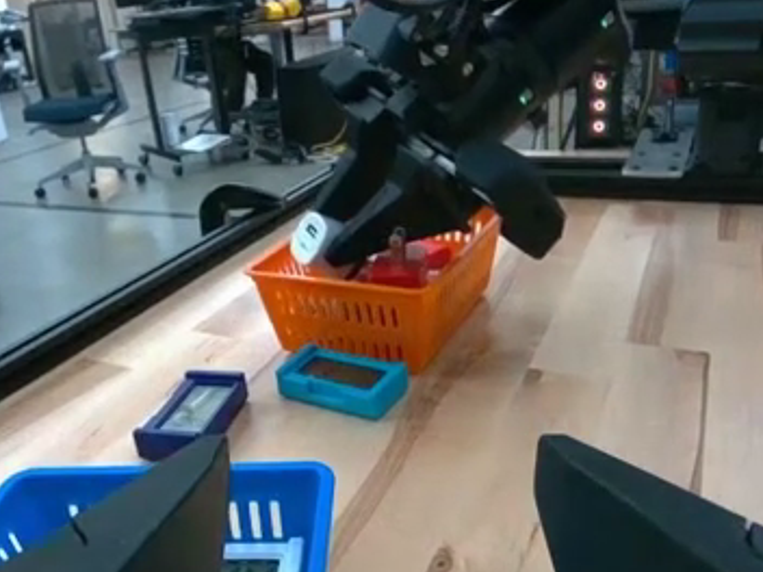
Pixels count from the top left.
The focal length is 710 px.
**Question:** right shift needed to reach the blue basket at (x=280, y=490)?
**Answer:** no

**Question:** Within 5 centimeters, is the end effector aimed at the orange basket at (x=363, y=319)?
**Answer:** no

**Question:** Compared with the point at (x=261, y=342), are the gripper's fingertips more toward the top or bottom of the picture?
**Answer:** bottom

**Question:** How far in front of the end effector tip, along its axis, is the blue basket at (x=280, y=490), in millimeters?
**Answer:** ~106 millimeters

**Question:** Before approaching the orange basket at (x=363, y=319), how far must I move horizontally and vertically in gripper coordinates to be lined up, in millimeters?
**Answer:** right: 11 millimeters, down: 65 millimeters

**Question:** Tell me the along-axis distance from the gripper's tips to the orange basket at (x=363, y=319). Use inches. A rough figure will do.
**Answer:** ~10 inches

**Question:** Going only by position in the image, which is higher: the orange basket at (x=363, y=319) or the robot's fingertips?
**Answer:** the orange basket at (x=363, y=319)

